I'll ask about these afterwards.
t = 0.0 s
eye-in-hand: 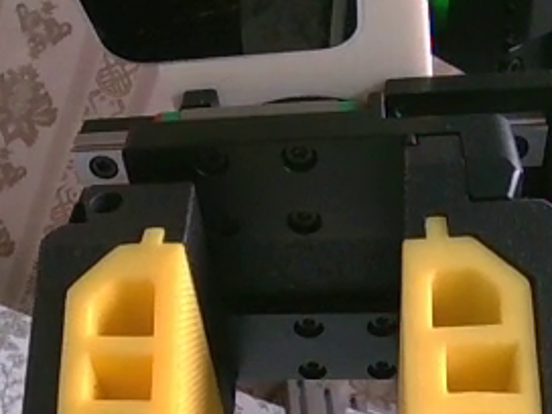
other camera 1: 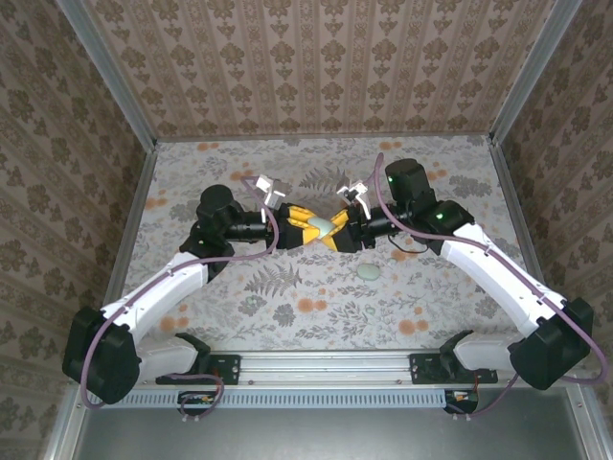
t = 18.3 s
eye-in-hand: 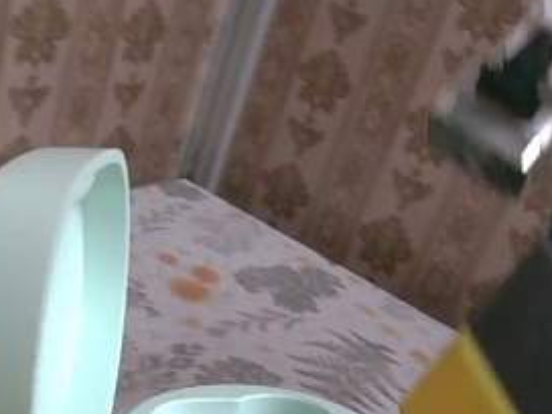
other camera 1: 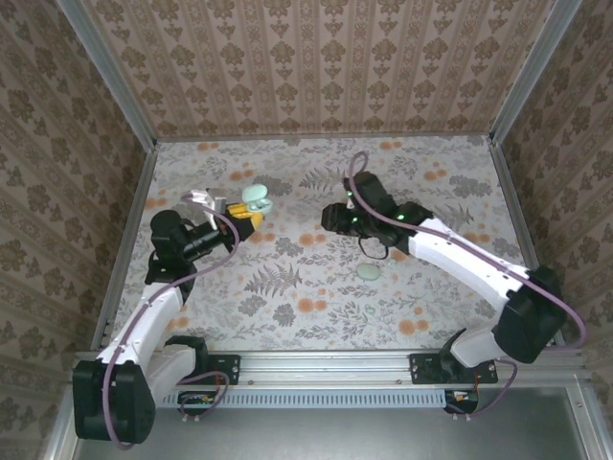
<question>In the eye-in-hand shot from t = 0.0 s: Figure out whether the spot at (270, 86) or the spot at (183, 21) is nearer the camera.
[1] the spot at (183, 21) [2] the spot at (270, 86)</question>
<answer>[1] the spot at (183, 21)</answer>
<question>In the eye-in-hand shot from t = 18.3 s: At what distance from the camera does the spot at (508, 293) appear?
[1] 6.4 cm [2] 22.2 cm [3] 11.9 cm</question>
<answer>[2] 22.2 cm</answer>
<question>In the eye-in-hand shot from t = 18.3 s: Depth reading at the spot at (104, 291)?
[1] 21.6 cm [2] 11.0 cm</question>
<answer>[2] 11.0 cm</answer>
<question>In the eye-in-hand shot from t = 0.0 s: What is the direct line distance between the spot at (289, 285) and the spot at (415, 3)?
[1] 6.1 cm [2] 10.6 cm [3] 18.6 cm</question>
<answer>[1] 6.1 cm</answer>
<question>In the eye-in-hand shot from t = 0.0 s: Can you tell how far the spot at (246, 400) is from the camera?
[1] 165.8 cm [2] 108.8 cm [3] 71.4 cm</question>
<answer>[3] 71.4 cm</answer>
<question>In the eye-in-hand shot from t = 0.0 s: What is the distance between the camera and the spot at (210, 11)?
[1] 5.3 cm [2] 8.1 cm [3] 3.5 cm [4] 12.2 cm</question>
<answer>[4] 12.2 cm</answer>
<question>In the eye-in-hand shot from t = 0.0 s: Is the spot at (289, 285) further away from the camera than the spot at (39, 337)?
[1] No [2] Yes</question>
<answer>[2] Yes</answer>
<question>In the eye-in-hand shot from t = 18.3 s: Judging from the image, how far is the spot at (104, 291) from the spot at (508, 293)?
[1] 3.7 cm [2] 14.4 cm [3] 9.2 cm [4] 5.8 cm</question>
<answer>[2] 14.4 cm</answer>
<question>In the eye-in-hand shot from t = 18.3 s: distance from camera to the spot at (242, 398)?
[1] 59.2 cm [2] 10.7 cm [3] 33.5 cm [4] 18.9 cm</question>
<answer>[2] 10.7 cm</answer>
